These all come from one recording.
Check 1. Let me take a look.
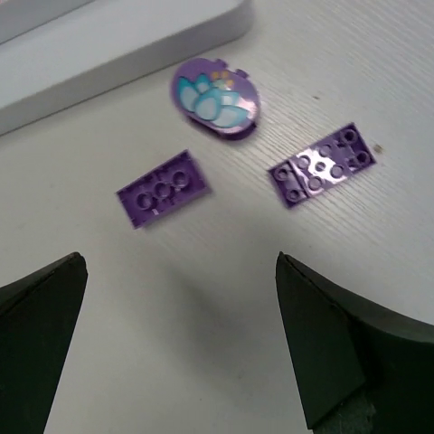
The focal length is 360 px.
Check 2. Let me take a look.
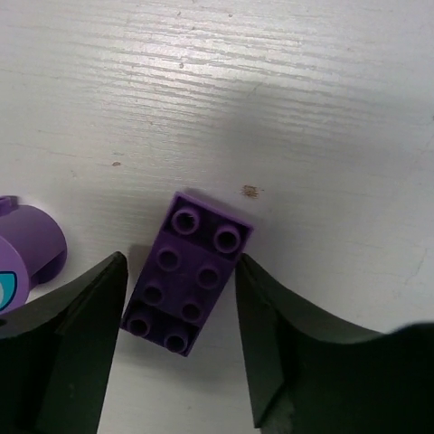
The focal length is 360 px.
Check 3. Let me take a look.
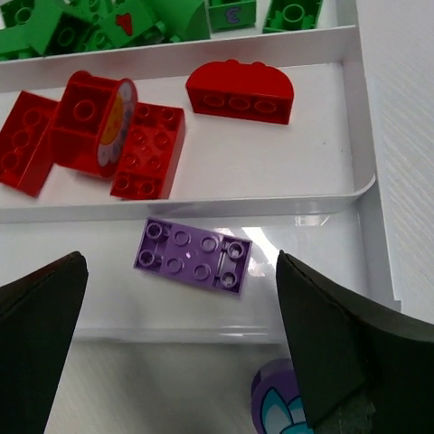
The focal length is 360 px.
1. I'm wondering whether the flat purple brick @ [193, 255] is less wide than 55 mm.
yep
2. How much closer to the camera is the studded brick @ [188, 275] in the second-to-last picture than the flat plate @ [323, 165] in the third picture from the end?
98 mm
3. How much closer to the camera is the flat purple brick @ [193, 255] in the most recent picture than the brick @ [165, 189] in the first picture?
61 mm
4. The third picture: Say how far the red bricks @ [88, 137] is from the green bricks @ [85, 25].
96 mm
